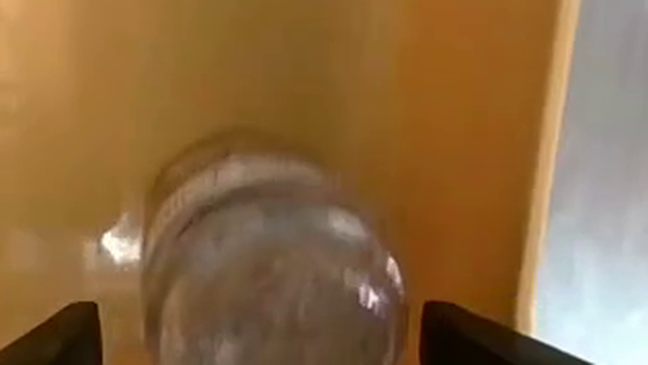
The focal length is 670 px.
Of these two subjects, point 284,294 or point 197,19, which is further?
point 197,19

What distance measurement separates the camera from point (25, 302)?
5.41 inches

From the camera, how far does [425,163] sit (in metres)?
0.129

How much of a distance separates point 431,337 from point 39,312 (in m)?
0.086

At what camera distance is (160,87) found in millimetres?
136

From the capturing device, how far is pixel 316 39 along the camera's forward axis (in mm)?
141

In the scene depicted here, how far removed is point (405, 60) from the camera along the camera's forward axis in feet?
0.445

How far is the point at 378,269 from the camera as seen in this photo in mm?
95

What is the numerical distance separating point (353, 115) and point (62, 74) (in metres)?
0.061

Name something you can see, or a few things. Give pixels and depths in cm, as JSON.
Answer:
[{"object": "short grey-brown spice jar", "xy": [271, 316], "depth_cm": 9.2}]

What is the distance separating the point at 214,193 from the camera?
104 mm

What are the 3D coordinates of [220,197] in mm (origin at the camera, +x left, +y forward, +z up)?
(16, 102, -2)

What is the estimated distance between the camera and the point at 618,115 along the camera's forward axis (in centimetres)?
16.7

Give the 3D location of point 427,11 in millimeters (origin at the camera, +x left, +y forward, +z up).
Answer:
(-18, 128, 31)

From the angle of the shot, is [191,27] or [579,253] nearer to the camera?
[191,27]

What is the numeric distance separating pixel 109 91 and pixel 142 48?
1.1cm

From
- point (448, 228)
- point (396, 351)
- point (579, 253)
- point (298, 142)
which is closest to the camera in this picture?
point (396, 351)

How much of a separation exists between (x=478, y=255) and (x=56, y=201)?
85 mm
